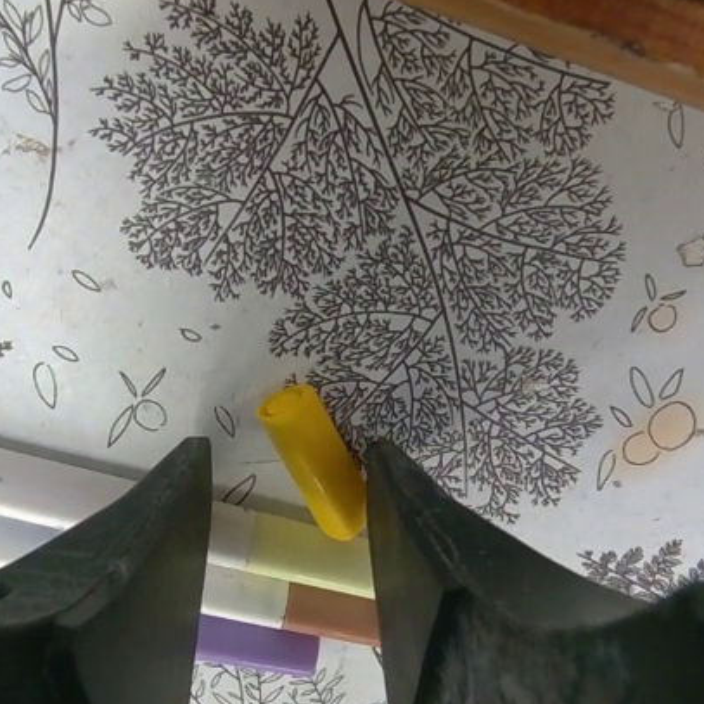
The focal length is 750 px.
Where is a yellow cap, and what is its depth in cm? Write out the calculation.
Location: (308, 441)
Opposite edges: (293, 477), (346, 448)
Size in pixels = √((346 − 293)² + (477 − 448)²) = 60 px
True size ≈ 1.2 cm
Depth = focal length × true size / size in pixels = 750 × 1.2 / 60 = 15.0 cm
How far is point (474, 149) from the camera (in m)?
0.13
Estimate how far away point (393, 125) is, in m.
0.13
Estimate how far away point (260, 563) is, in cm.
15.3
